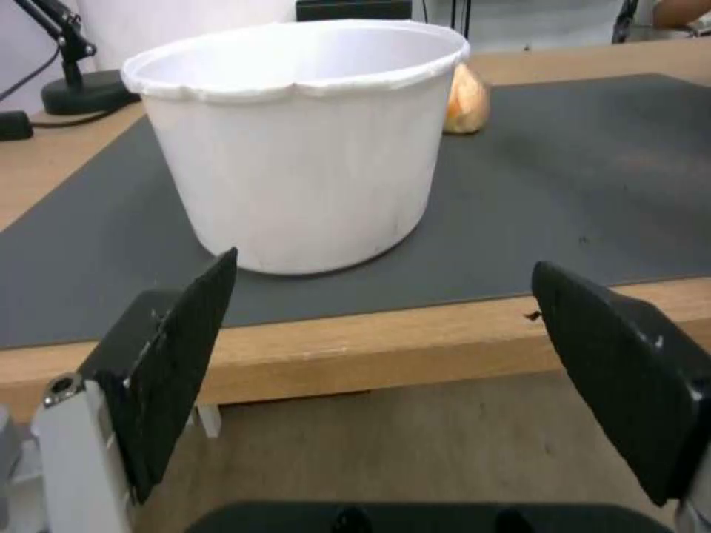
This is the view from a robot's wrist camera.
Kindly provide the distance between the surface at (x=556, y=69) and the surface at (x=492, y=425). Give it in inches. 29.2
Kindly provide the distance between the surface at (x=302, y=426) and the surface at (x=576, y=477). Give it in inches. 29.9
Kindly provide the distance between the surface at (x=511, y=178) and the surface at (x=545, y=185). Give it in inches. 1.1
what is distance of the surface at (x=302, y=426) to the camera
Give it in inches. 43.0
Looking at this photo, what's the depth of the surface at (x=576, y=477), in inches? 36.9
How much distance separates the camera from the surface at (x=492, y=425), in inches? 41.1
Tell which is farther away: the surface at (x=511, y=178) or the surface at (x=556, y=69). surface at (x=556, y=69)
